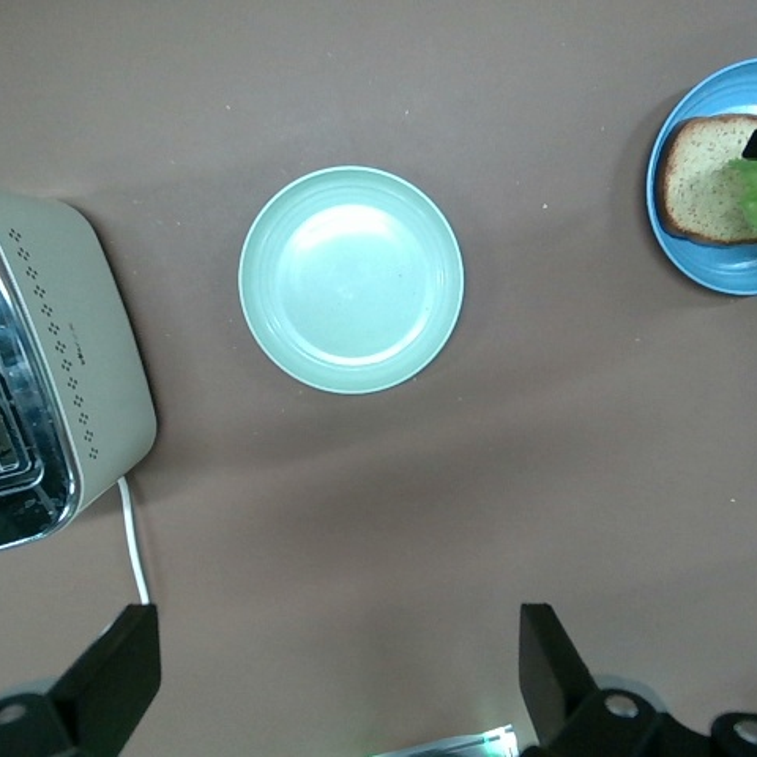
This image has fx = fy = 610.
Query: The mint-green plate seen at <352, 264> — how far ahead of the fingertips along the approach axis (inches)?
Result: 15.9 in along the approach axis.
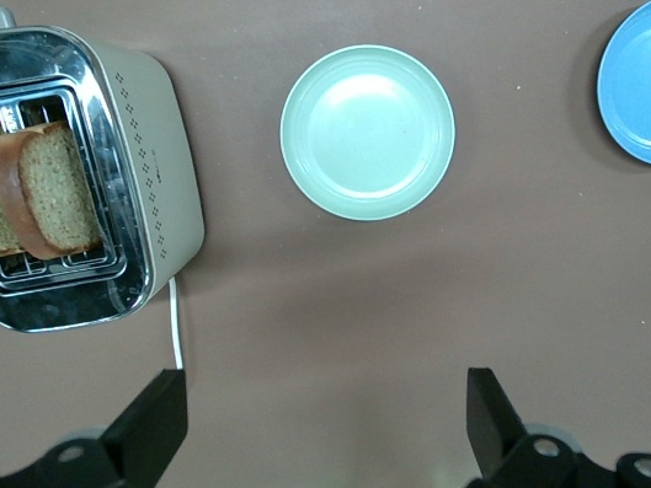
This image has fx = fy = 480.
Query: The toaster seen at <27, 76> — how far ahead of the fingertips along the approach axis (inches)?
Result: 8.4 in along the approach axis.
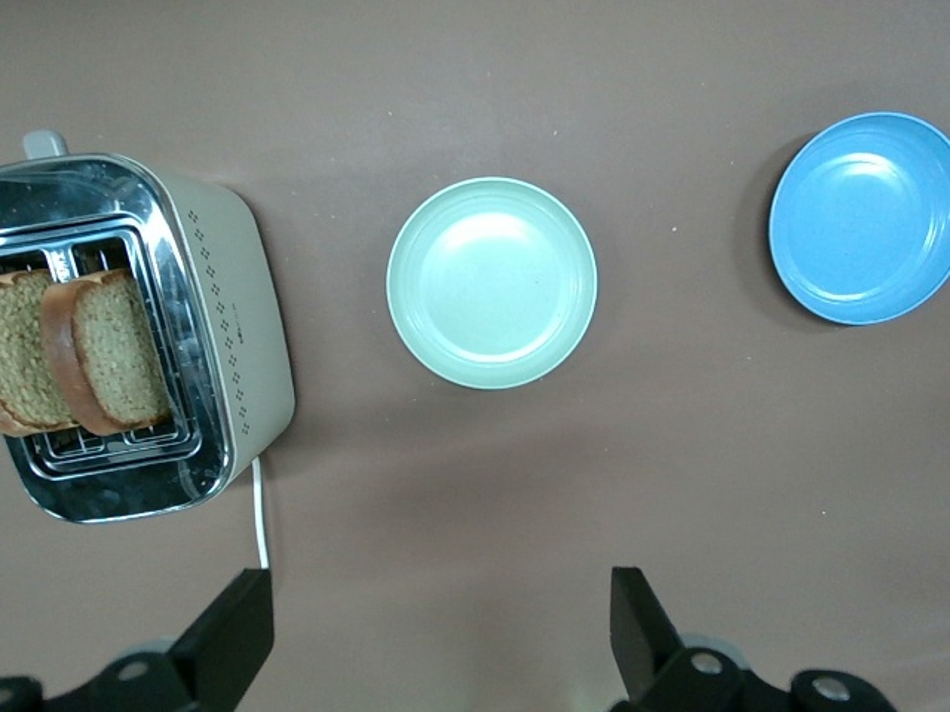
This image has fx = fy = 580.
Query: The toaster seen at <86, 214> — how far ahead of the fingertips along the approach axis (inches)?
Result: 8.4 in along the approach axis.
